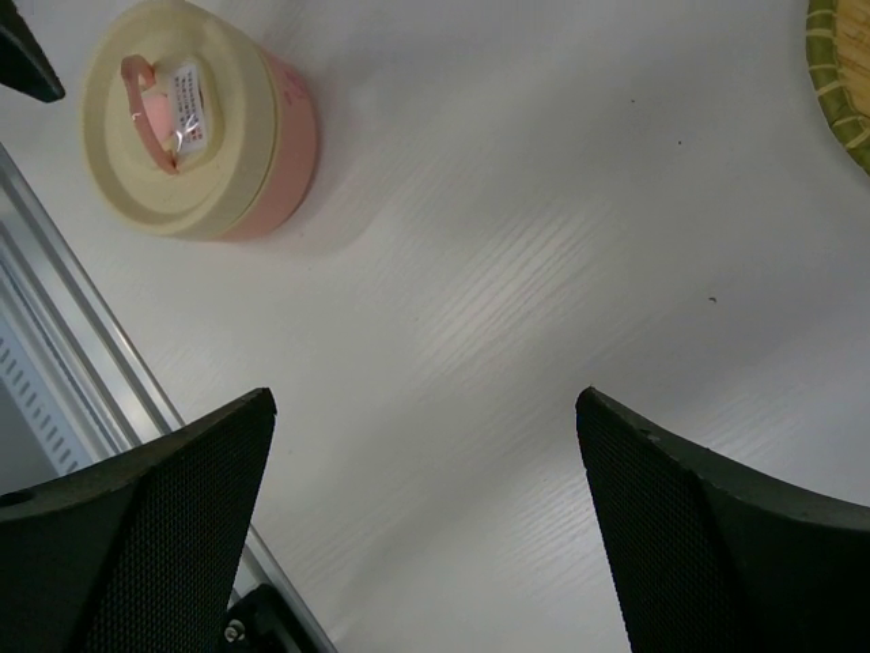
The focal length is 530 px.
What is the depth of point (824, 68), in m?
0.197
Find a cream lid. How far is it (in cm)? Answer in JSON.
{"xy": [197, 203], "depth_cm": 26.4}
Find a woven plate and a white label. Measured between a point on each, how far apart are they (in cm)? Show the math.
Woven plate: at (838, 23), depth ~ 19.8 cm
White label: at (185, 98), depth ~ 25.6 cm
Difference in the image plane ~ 27.2 cm
Depth difference = 25.6 - 19.8 = 5.8 cm
Total distance = sqrt(difference in the image plane**2 + depth difference**2) = sqrt(27.2**2 + 5.8**2) = 27.8 cm
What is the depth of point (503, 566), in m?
0.281
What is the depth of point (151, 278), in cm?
36.3
